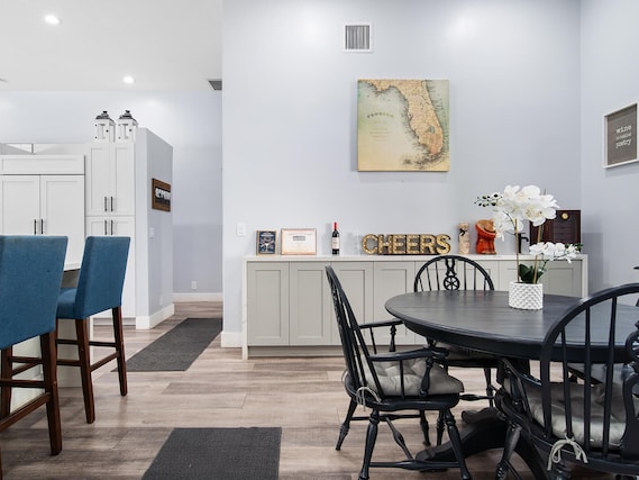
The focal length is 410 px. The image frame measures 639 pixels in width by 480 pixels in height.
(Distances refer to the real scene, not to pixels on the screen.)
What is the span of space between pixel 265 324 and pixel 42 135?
18.0 ft

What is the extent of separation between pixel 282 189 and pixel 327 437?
2288 millimetres

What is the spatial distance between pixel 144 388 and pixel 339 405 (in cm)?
136

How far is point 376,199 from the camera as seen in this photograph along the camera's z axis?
12.5ft

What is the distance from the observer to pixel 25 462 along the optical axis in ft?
5.97

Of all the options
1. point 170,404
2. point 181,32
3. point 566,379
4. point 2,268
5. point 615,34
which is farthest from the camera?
point 181,32

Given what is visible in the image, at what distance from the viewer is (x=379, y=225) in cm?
382

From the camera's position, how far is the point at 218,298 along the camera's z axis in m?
6.62

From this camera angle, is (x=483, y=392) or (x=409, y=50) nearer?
(x=483, y=392)

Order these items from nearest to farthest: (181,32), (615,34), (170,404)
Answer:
(170,404)
(615,34)
(181,32)

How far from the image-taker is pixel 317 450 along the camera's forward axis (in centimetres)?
198

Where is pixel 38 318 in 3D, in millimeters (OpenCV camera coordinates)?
(-1257, 352, 1778)

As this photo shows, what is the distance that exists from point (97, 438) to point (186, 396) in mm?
651

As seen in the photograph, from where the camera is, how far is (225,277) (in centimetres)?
376

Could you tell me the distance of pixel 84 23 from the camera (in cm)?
433

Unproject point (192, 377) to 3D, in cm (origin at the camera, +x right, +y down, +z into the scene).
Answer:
(-95, 103, 301)

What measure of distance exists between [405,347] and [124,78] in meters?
5.36

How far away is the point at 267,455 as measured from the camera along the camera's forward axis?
192 centimetres

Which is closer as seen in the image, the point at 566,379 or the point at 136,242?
the point at 566,379

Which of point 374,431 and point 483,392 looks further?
point 483,392

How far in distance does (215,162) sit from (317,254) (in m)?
3.55

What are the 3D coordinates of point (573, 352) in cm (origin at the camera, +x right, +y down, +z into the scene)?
(74, 33, 121)

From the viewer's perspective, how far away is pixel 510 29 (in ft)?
12.7
